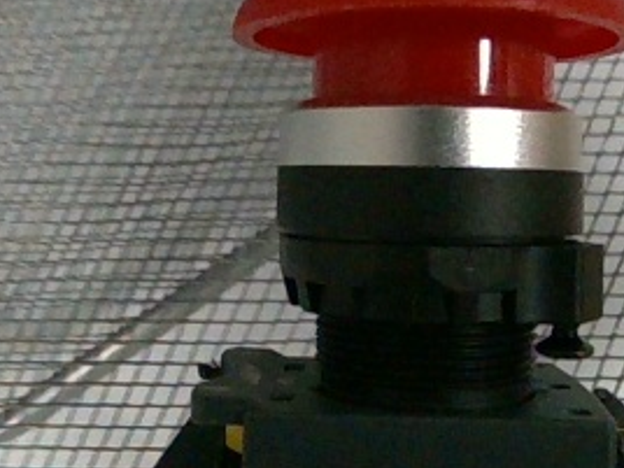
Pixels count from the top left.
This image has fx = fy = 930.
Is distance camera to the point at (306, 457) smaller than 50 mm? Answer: No.
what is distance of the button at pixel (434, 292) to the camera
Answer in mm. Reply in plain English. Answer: Seen from the camera, the button at pixel (434, 292) lies at a depth of 77 mm.
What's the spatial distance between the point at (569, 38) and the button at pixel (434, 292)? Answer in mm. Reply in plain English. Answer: Straight-line distance, the point at (569, 38) to the button at pixel (434, 292): 26 mm.
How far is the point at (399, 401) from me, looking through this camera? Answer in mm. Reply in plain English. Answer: In camera coordinates, the point at (399, 401) has a depth of 80 mm.
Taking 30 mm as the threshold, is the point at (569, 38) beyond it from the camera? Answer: Yes.
